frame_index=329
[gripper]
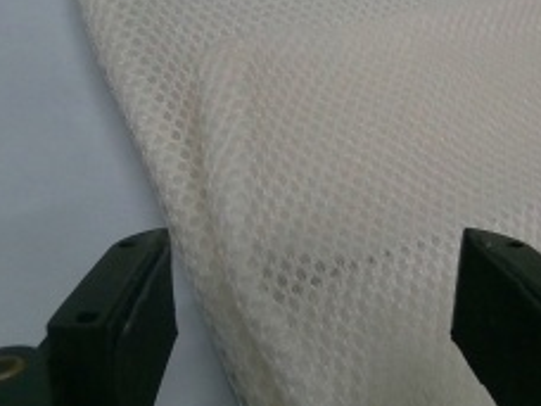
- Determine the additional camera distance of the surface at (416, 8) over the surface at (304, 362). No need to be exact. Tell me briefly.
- The surface at (416, 8) is farther by 0.06 meters.
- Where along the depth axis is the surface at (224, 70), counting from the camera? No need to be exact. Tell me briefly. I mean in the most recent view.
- It's about 0.15 meters away.
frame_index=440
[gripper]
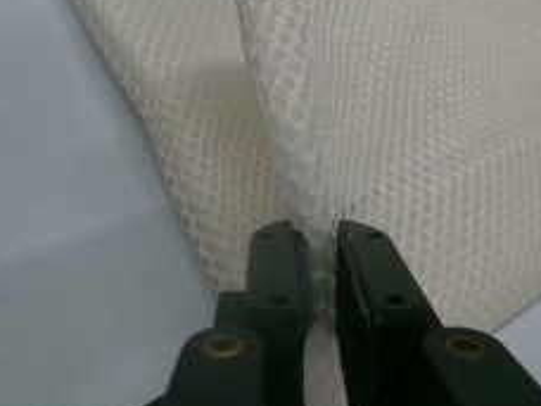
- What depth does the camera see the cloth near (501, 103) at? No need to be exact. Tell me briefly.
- Around 0.22 meters.
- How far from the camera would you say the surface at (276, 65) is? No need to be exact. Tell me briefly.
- About 0.11 meters.
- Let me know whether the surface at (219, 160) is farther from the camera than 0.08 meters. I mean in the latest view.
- yep
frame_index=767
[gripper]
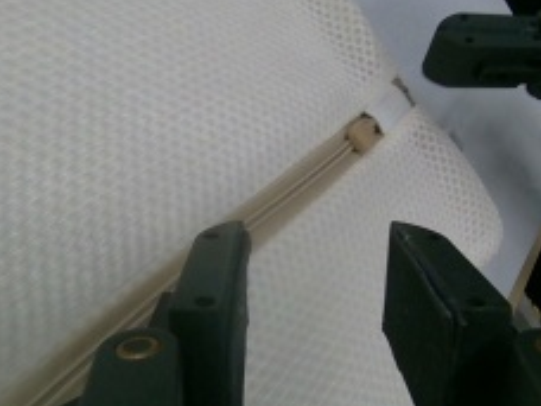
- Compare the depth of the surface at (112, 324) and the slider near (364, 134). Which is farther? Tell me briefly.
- The slider near (364, 134) is deeper.
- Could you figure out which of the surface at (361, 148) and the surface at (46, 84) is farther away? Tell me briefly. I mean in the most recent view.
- I think the surface at (361, 148).
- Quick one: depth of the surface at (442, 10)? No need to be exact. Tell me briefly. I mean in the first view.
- Estimated at 0.19 meters.
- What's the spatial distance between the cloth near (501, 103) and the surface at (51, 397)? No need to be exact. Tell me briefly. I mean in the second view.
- About 0.20 meters.
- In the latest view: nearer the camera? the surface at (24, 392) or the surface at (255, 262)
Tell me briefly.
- I'd say the surface at (24, 392).
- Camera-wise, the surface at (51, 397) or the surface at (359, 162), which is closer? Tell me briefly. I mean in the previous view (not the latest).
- That's the surface at (51, 397).
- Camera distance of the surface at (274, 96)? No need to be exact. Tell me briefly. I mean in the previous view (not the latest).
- 0.11 meters, roughly.
